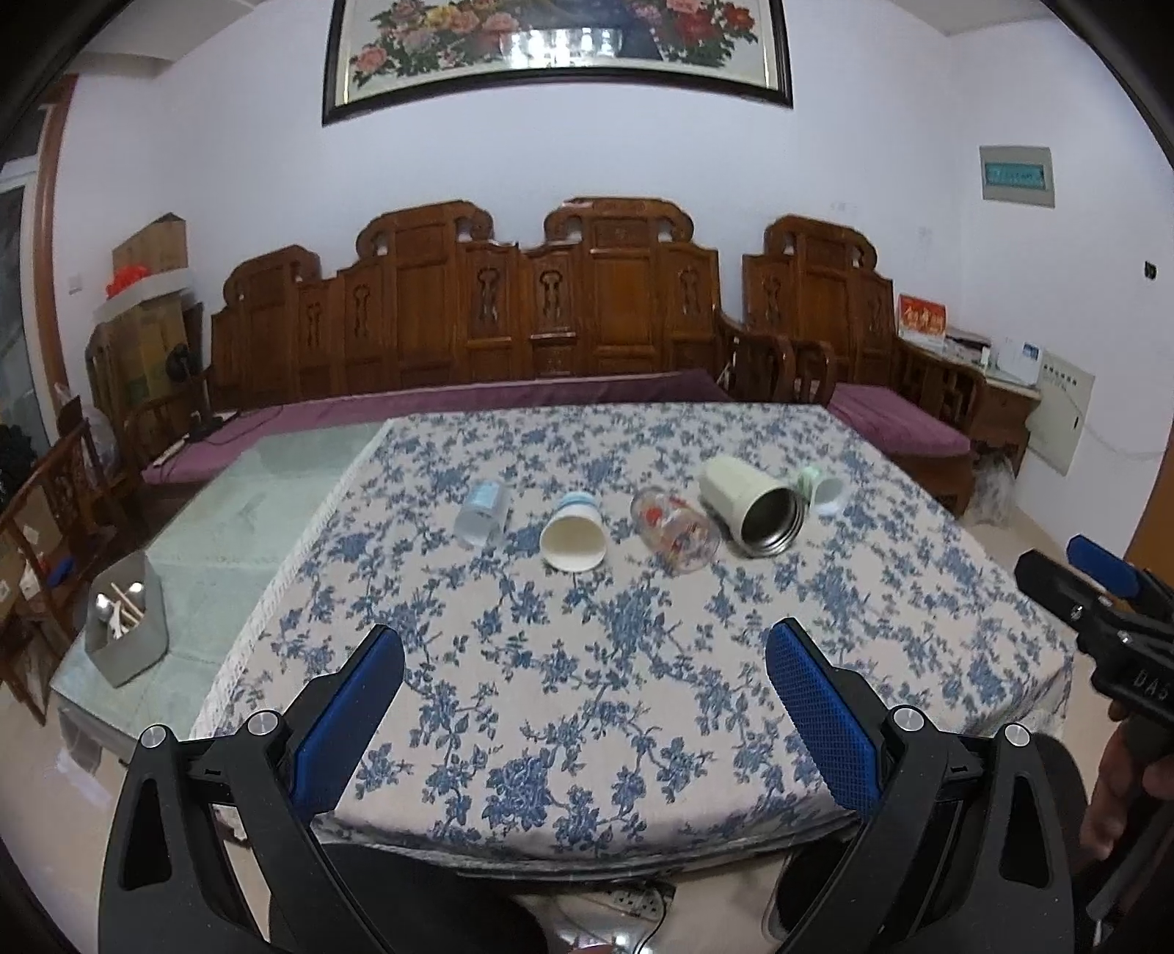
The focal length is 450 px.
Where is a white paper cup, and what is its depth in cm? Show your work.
Location: (572, 541)
Opposite edges: (551, 519), (605, 550)
Apparent span = √((605 - 551)² + (550 - 519)²) = 62 px
True span ≈ 6.8 cm
Distance = focal length × true span / apparent span = 450 × 6.8 / 62 = 49.4 cm
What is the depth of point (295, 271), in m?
1.347
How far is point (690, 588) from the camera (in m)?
0.461
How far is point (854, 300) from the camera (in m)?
1.442
